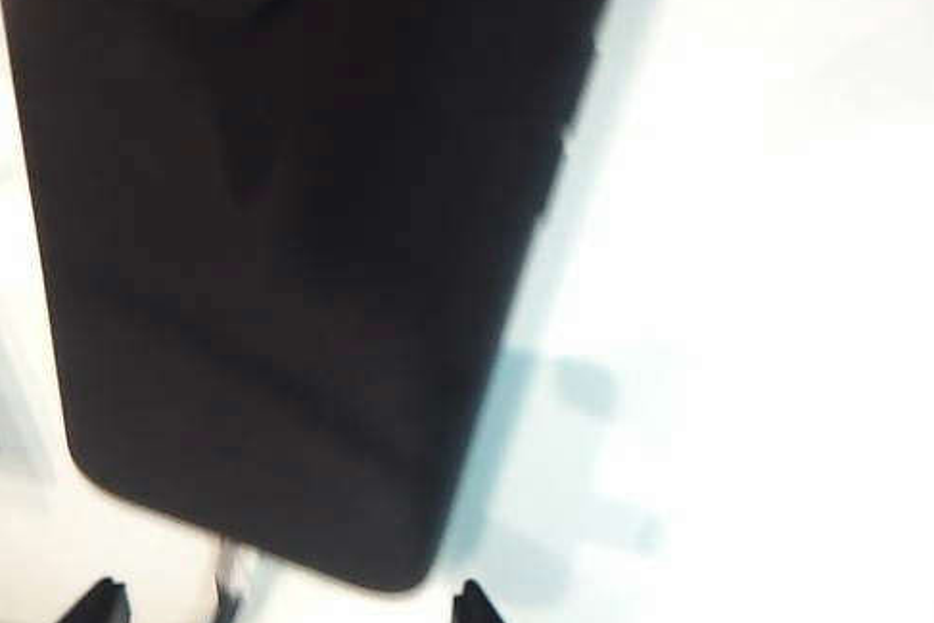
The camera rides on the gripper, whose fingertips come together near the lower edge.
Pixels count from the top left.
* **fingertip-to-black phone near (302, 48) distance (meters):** 0.07
